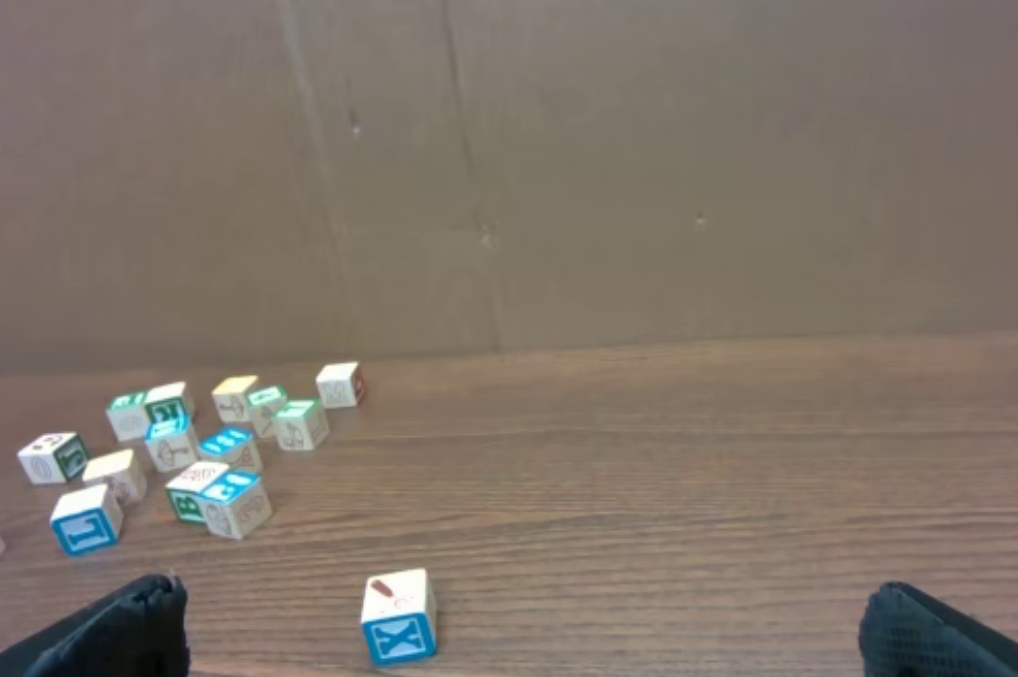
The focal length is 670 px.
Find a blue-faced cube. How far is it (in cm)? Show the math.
Pixel: (87, 512)
Edges: (78, 492), (96, 550)
Size in pixels = √((96 - 78)² + (550 - 492)²) = 61 px
Real size ≈ 4.0 cm
Depth = focal length × real size / size in pixels = 670 × 4.0 / 61 = 43.9 cm
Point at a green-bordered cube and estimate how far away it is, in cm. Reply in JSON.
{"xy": [298, 422], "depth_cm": 51.6}
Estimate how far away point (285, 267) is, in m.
0.661
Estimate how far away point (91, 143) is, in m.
0.647
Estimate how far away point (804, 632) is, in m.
0.309
